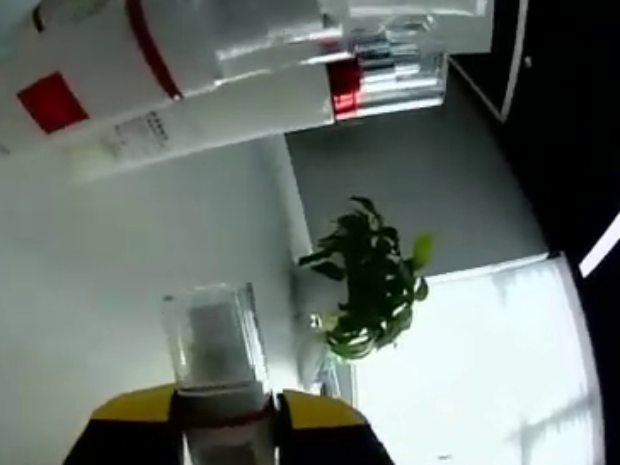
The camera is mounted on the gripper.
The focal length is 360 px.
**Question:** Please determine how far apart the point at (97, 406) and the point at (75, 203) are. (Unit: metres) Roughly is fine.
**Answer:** That's roughly 0.10 m.

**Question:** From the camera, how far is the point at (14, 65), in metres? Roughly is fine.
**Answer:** About 0.06 m.

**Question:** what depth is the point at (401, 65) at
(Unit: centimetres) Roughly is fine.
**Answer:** Depth: 13 cm.

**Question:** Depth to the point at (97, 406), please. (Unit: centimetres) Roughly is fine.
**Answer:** I'd estimate 13 cm.

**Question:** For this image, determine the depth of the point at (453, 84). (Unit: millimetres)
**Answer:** 3477 mm from the camera.

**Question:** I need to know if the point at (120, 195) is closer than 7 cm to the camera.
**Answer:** no

